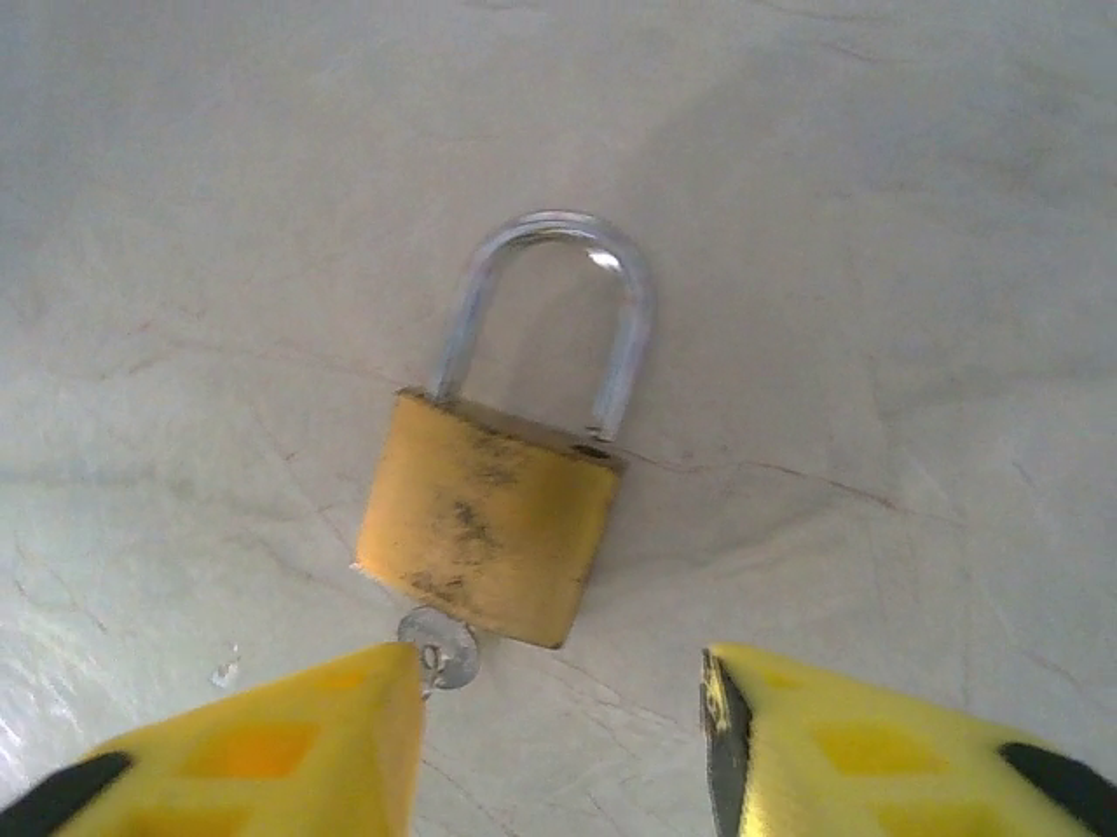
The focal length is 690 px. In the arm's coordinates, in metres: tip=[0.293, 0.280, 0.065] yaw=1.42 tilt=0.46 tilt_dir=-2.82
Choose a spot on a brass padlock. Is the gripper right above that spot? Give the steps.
Brass padlock: pixel (491, 501)
Going straight down, the gripper lands at: (614, 573)
Error right in the image ~ -0.021 m
Error up in the image ~ 0.017 m
Image right, in the arm's axes = (cos(yaw), sin(yaw)) = (cos(1.42), sin(1.42)) = (0.150, 0.989)
Image up, in the arm's axes = (-sin(yaw), cos(yaw)) = (-0.989, 0.150)
Move = error right * image right + error up * image up = -0.021 * (0.150, 0.989) + 0.017 * (-0.989, 0.150) = (-0.020, -0.018) m
New position = tip + move = (0.293, 0.280) + (-0.020, -0.018) = (0.273, 0.262) m
Length of the move = sqrt((-0.020)**2 + (-0.018)**2) = 0.027 m
Lined up (within 0.02 m)? 0.027 >= 0.02, so no
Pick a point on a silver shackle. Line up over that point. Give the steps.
Silver shackle: pixel (615, 253)
Going straight down, the gripper lands at: (614, 573)
Error right in the image ~ 0.001 m
Error up in the image ~ 0.066 m
Image right, in the arm's axes = (cos(yaw), sin(yaw)) = (cos(1.42), sin(1.42)) = (0.150, 0.989)
Image up, in the arm's axes = (-sin(yaw), cos(yaw)) = (-0.989, 0.150)
Move = error right * image right + error up * image up = 0.001 * (0.150, 0.989) + 0.066 * (-0.989, 0.150) = (-0.065, 0.011) m
New position = tip + move = (0.293, 0.280) + (-0.065, 0.011) = (0.228, 0.291) m
Length of the move = sqrt((-0.065)**2 + 0.011**2) = 0.066 m
Already lined up (within 0.02 m)? 0.066 >= 0.02, so no
